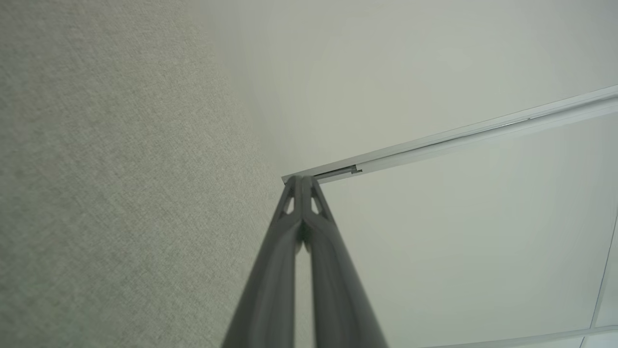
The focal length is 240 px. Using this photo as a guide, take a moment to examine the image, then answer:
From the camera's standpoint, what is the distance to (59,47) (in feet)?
0.470

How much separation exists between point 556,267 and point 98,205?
1.059m

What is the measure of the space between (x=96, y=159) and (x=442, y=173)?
0.699m

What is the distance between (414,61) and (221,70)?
0.435 metres

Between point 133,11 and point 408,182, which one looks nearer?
point 133,11

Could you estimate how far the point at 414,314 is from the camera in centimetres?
83.9

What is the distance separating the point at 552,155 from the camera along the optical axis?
566 mm

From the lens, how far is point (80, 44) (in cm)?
15.7

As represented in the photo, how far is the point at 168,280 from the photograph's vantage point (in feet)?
0.562

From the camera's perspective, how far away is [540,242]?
2.119 feet

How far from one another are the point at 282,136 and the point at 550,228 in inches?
31.31

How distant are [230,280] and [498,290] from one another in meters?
0.892

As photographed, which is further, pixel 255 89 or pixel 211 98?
pixel 255 89

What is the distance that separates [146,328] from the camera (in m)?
0.149

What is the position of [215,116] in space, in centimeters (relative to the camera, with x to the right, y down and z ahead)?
(-11.5, -6.3, 28.8)

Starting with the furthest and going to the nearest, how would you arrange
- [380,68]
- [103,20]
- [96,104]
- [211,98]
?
[380,68], [211,98], [103,20], [96,104]

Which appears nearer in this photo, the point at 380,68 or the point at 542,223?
the point at 380,68

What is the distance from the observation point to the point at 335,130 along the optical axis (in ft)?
2.115

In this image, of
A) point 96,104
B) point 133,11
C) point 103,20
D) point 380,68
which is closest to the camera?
point 96,104

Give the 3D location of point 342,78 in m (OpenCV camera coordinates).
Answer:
(0.084, -0.222, 0.584)

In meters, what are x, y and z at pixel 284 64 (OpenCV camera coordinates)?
(-0.060, -0.259, 0.587)

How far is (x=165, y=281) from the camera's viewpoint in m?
0.169

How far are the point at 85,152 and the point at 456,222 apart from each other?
0.800 m
